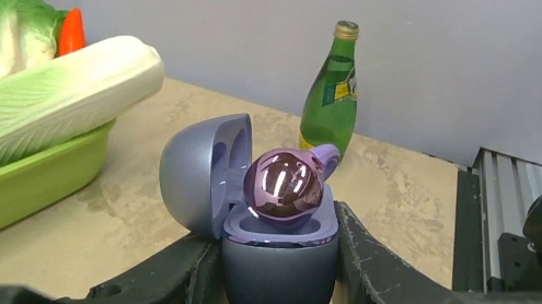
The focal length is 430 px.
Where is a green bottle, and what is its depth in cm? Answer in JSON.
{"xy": [330, 109], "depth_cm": 51.5}
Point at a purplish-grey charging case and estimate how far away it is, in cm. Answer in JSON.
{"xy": [278, 273], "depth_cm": 9.0}
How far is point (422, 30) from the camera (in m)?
0.591
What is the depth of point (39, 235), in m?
0.402
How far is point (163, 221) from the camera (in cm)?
44.2
